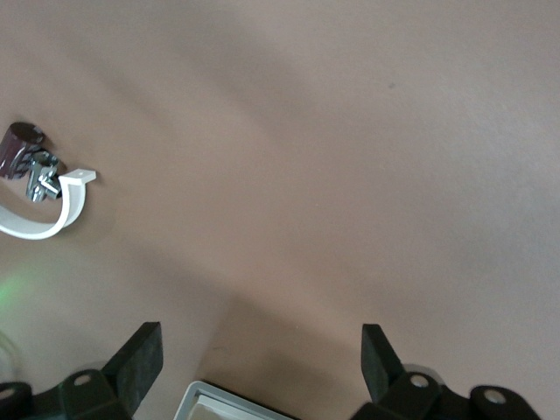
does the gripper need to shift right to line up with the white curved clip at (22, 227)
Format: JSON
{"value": false}
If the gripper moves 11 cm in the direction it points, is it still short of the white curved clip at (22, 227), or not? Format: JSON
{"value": true}
